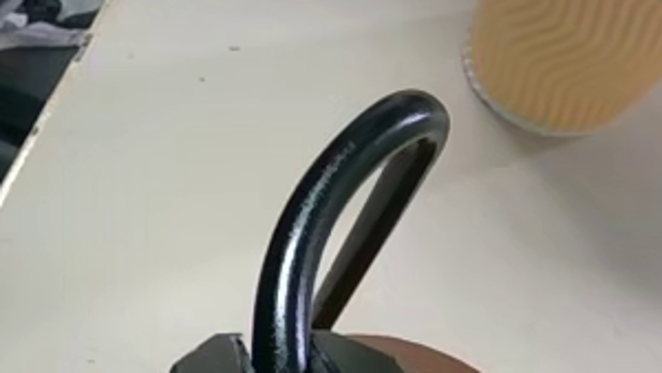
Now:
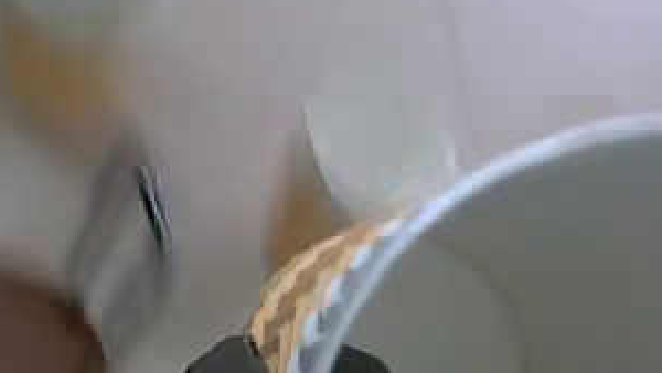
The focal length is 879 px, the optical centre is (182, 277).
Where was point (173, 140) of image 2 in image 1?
out of view
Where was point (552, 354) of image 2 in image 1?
out of view
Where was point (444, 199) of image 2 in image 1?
moved
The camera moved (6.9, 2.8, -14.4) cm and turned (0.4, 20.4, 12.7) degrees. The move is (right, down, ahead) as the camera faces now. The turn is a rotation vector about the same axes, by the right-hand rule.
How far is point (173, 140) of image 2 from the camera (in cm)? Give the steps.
Match in image 1: out of view, so can't triangulate
Estimated depth ≈ 44.2 cm
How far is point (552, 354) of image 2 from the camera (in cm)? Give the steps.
Match in image 1: out of view, so can't triangulate
Estimated depth ≈ 13.7 cm
